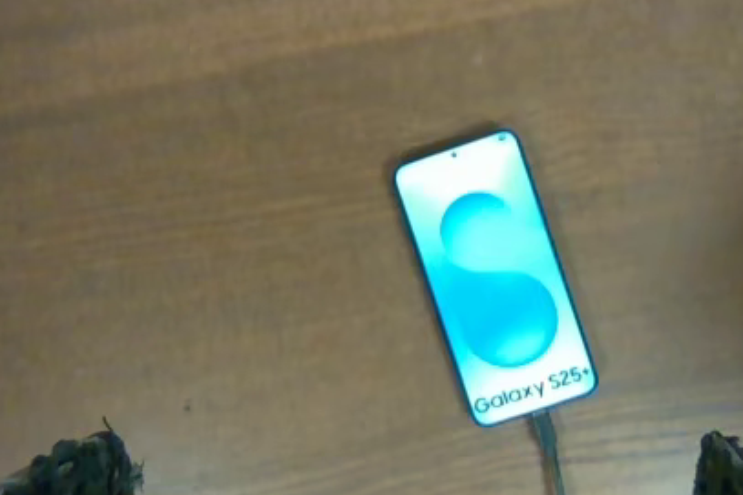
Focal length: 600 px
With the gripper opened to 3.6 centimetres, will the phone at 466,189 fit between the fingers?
no

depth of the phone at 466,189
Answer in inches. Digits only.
13.3

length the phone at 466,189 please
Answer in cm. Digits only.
15.8

